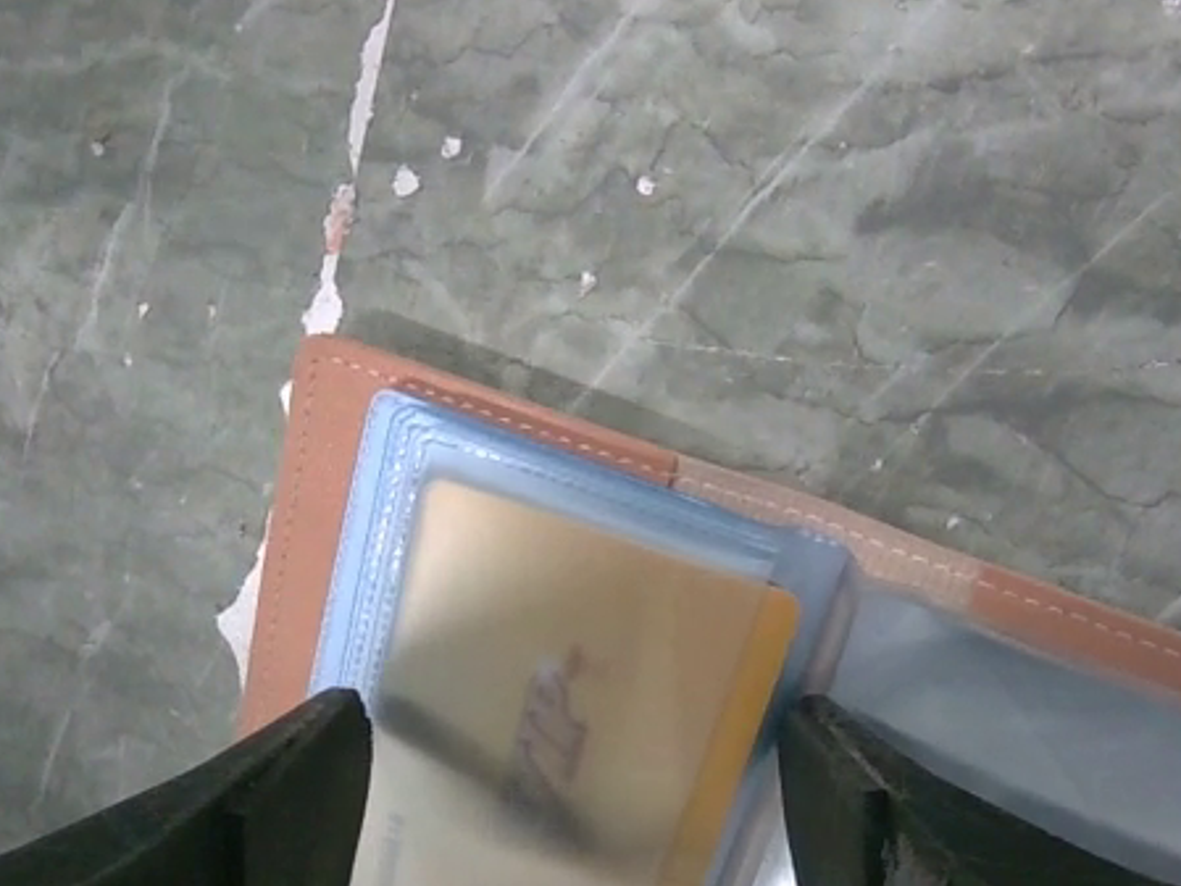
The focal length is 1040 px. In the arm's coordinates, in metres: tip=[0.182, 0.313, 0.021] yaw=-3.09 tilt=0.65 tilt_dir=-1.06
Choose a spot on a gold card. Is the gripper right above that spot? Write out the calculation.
Gold card: at (579, 676)
Going straight down, the gripper lands at: (592, 706)
Offset right in the picture ≈ -0.002 m
Offset up in the picture ≈ 0.005 m
Picture right, in the arm's axes = (cos(yaw), sin(yaw)) = (cos(-3.09), sin(-3.09)) = (-0.999, -0.052)
Picture up, in the arm's axes = (-sin(yaw), cos(yaw)) = (0.052, -0.999)
Move = offset right × picture right + offset up × picture up = -0.002 × (-0.999, -0.052) + 0.005 × (0.052, -0.999) = (0.002, -0.005) m
Goal = tip + move = (0.182, 0.313) + (0.002, -0.005) = (0.184, 0.308) m
Length of the move = √(0.002² + (-0.005)²) = 0.005 m
Lined up (within 0.02 m)? 0.005 < 0.02, so yes
